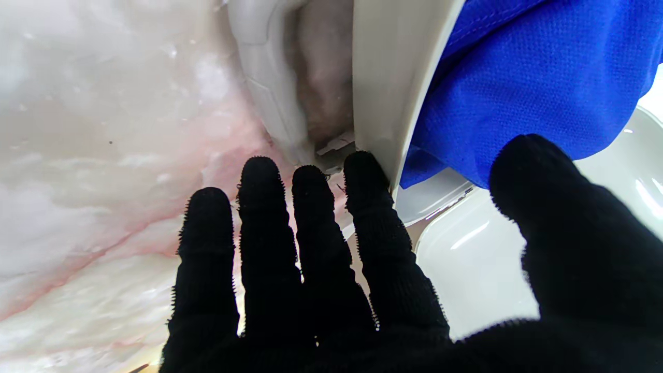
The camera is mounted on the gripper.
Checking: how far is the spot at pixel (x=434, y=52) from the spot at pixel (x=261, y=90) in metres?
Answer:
0.076 m
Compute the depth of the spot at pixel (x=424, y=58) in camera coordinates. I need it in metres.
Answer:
0.081 m
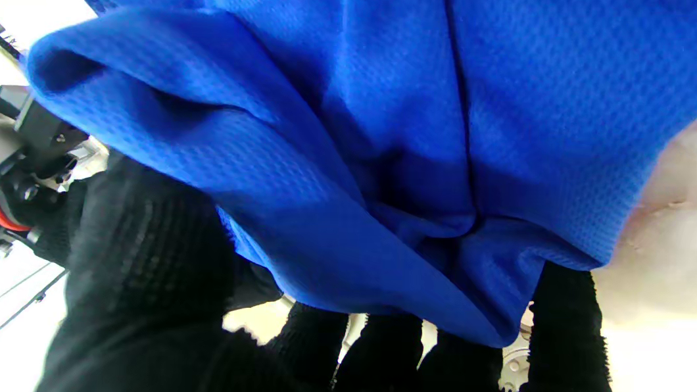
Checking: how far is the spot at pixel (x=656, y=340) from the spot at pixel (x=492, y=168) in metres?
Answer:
0.122 m
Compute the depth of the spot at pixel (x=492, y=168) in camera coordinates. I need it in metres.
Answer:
0.077 m
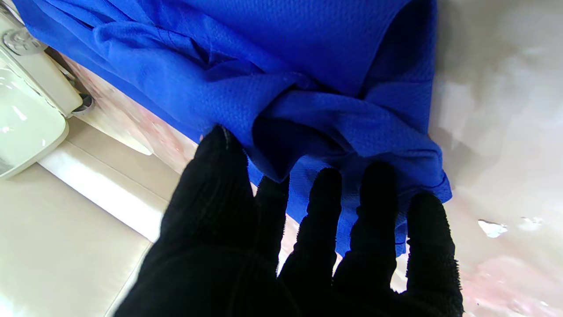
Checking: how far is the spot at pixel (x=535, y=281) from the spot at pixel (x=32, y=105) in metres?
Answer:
0.915 m
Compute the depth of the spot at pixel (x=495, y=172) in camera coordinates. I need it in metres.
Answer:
0.103 m
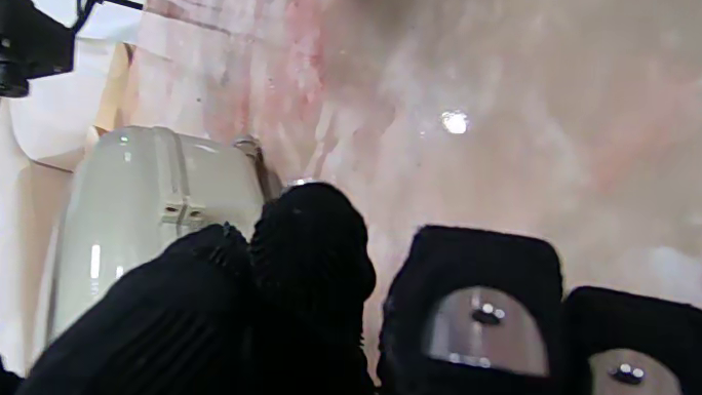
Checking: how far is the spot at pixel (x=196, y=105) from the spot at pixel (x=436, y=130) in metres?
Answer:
0.312 m
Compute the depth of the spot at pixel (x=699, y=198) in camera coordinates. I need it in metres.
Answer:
0.132 m
